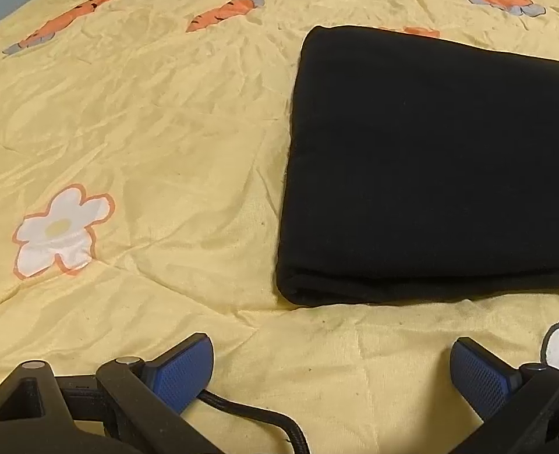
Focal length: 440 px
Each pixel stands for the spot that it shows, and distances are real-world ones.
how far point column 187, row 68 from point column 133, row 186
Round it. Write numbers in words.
Fourteen centimetres.

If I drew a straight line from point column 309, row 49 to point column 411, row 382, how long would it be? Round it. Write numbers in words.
Twenty-four centimetres.

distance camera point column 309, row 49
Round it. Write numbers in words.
Thirty centimetres.

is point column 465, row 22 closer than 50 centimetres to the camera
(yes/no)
Yes.

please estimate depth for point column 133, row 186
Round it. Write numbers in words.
Twenty-three centimetres.

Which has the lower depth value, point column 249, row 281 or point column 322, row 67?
Point column 249, row 281.

